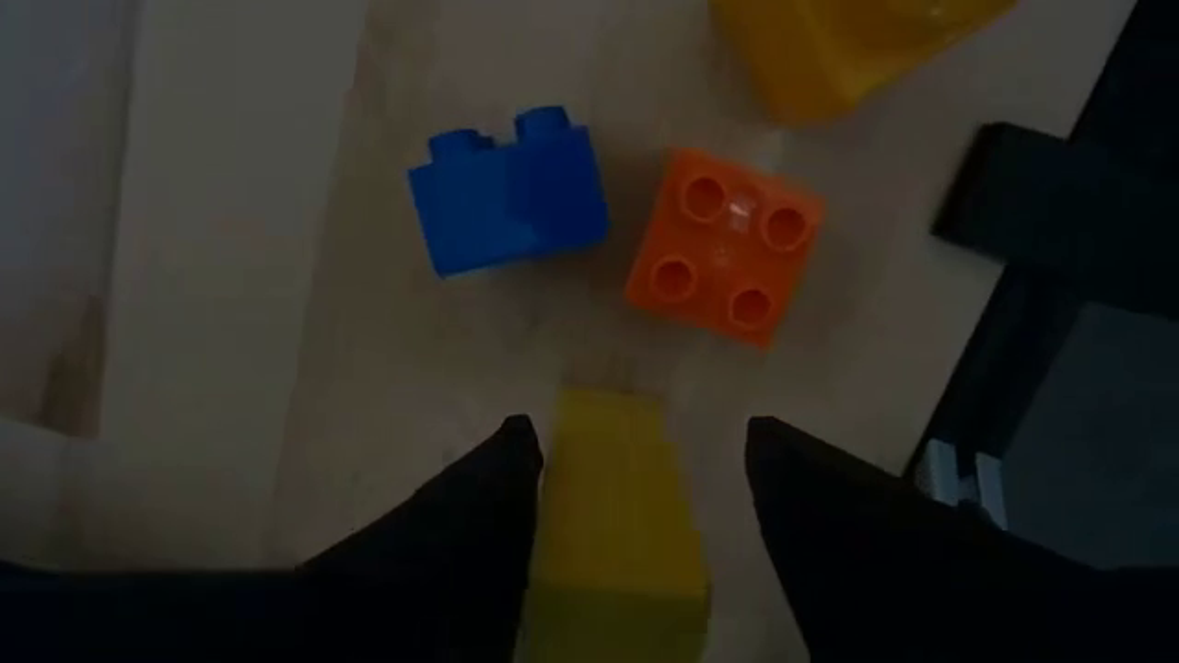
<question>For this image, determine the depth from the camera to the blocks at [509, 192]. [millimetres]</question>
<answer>Around 99 millimetres.</answer>
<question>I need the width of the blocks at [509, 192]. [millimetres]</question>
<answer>Around 20 millimetres across.</answer>
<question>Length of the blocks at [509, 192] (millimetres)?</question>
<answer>My estimate is 31 millimetres.</answer>
